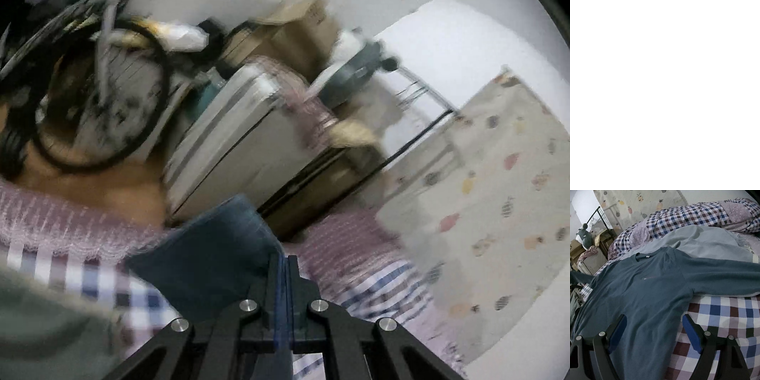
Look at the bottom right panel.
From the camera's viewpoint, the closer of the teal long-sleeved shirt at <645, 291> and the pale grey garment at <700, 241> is the teal long-sleeved shirt.
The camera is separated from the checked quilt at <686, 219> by 50.8 cm.
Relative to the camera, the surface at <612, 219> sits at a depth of 101.3 cm.
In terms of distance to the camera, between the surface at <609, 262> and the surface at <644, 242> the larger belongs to the surface at <609, 262>.
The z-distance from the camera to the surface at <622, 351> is 13.7 cm.
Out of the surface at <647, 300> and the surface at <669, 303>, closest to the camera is the surface at <669, 303>.
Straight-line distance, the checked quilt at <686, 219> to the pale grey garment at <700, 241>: 30.0 cm.
